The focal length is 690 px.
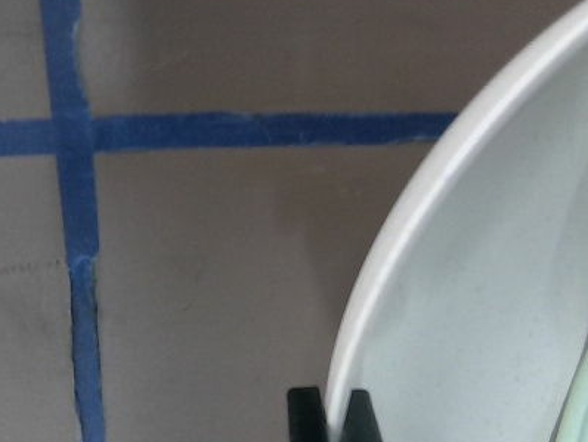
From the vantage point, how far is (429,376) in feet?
0.544

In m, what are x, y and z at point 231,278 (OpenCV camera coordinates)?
(-0.020, 0.018, 0.218)

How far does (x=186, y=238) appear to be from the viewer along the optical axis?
0.209 metres

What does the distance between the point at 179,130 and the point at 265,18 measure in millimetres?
39

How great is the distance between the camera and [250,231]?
0.213 metres

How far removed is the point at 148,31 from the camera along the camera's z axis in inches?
7.24

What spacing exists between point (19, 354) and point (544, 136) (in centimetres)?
16.3

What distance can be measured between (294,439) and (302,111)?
105 millimetres

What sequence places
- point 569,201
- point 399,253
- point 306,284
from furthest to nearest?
point 306,284, point 569,201, point 399,253

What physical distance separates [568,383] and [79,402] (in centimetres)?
15.1

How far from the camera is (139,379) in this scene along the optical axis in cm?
22.5

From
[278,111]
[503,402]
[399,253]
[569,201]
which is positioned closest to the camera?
[399,253]

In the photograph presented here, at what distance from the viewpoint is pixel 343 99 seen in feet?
0.672

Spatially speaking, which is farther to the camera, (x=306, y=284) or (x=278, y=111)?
(x=306, y=284)

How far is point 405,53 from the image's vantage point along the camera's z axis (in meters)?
0.204

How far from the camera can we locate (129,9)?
18.1 centimetres

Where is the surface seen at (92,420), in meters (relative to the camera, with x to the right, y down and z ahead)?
(-0.068, 0.067, 0.227)

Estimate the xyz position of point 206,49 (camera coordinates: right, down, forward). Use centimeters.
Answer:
(-2.4, -4.6, 18.9)

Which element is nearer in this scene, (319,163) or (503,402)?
(503,402)

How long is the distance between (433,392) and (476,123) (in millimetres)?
71

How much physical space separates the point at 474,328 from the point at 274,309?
0.079 metres

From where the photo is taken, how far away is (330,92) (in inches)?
7.99
